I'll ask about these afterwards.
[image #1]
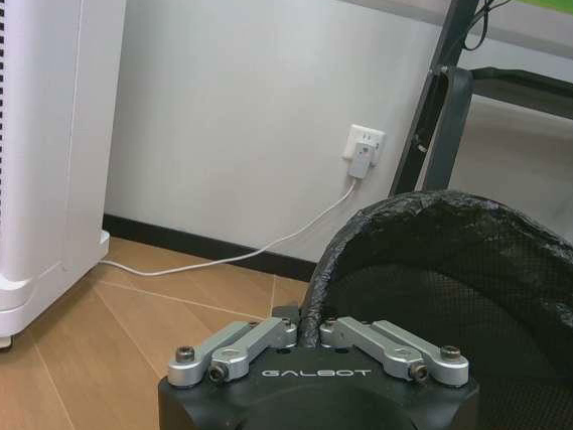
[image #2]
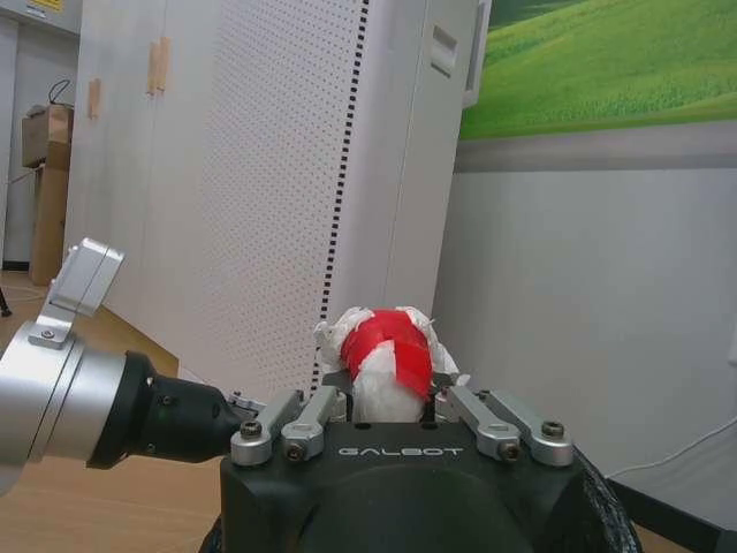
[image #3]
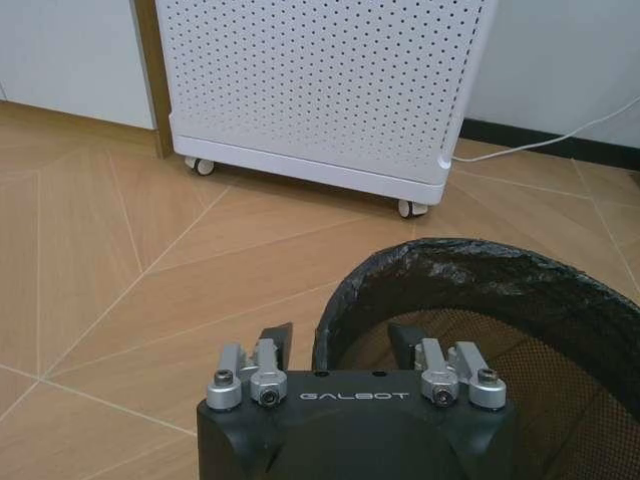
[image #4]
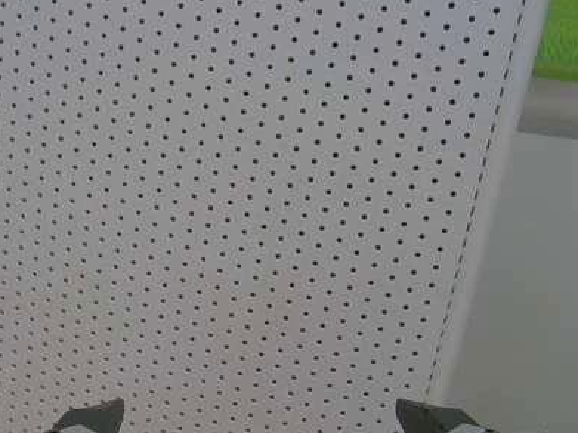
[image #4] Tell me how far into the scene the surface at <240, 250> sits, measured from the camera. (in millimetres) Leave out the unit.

521

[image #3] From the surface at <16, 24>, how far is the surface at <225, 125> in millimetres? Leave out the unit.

488

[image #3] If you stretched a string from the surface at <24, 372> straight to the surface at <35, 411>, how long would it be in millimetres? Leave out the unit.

60

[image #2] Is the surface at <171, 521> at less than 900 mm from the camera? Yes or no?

Yes.

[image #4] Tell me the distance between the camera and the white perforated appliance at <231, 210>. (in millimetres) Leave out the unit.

516

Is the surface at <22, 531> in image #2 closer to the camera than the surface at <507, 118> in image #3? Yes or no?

Yes.

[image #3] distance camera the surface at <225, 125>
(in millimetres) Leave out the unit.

760

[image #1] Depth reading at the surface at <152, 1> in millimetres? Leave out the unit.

897

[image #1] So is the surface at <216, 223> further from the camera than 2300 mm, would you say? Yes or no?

No.

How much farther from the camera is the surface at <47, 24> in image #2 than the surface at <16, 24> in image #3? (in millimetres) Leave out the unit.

1563

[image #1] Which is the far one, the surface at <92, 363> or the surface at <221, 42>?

surface at <221, 42>

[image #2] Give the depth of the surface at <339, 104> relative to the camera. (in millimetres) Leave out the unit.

736

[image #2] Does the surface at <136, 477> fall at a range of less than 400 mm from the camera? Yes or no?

No.

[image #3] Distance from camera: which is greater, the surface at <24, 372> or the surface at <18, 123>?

surface at <18, 123>

